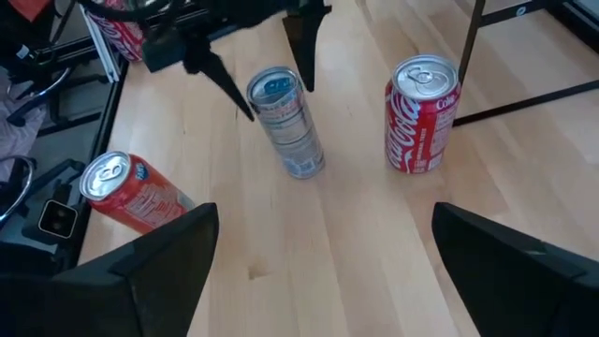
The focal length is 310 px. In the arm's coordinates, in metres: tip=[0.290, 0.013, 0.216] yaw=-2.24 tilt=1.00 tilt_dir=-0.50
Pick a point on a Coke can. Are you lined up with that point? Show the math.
Coke can: pixel (424, 115)
Where the gripper would land, going straight down: (371, 321)
Offset right in the picture ≈ 0.071 m
Offset up in the picture ≈ 0.141 m
Picture right, in the arm's axes = (cos(yaw), sin(yaw)) = (cos(-2.24), sin(-2.24)) = (-0.620, -0.784)
Picture up, in the arm's axes = (-sin(yaw), cos(yaw)) = (0.784, -0.620)
Move = offset right × picture right + offset up × picture up = 0.071 × (-0.620, -0.784) + 0.141 × (0.784, -0.620) = (0.067, -0.143) m
Goal = tip + move = (0.290, 0.013) + (0.067, -0.143) = (0.357, -0.130) m
Distance to move = √(0.067² + (-0.143)²) = 0.158 m
Lined up (within 0.02 m)? 0.158 ≥ 0.02, so no
